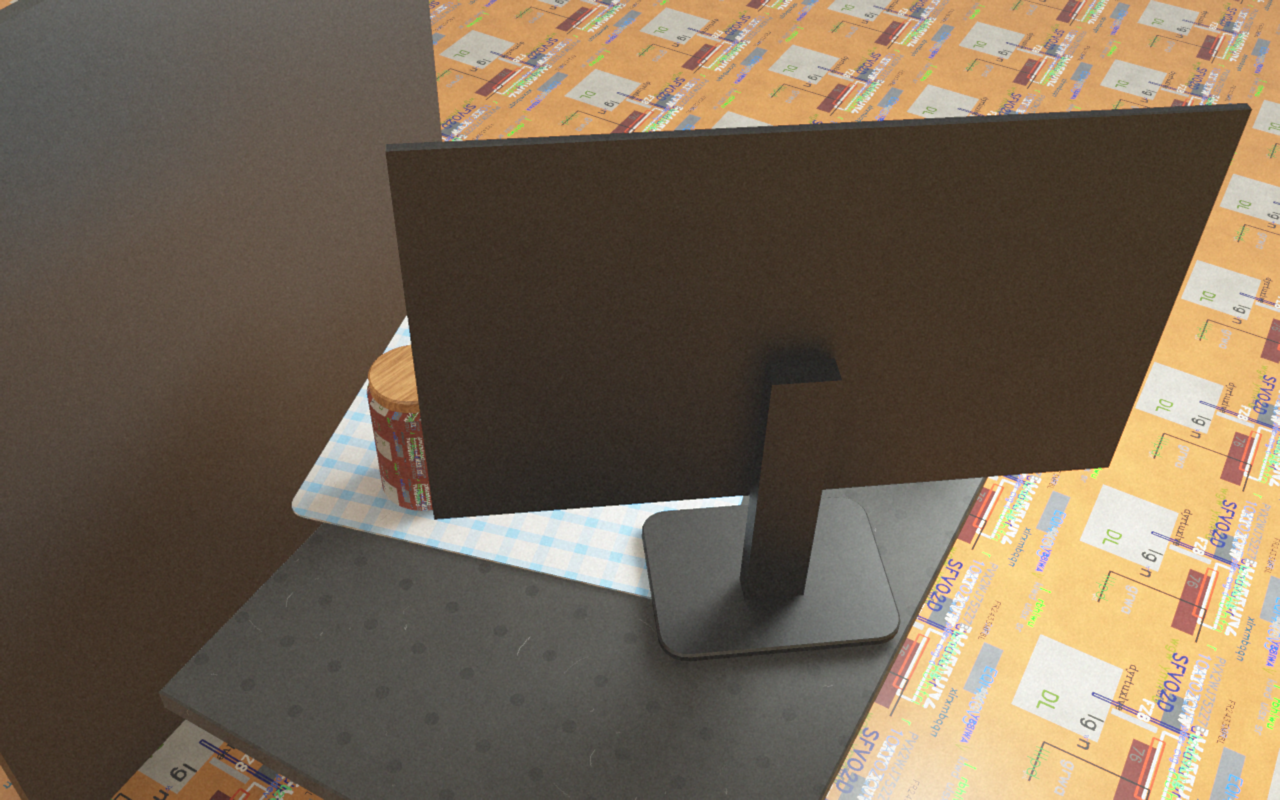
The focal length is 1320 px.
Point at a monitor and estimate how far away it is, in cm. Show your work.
Pixel: (789, 331)
Edges: (419, 408), (1146, 373)
Size in the image = √((1146 − 419)² + (408 − 373)²) = 728 px
Physical size ≈ 59.2 cm
Distance = focal length × physical size ÷ size in the image = 1320 × 59.2 ÷ 728 = 107.3 cm
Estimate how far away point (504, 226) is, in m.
0.906
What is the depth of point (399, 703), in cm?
112.6
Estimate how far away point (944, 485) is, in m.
1.320
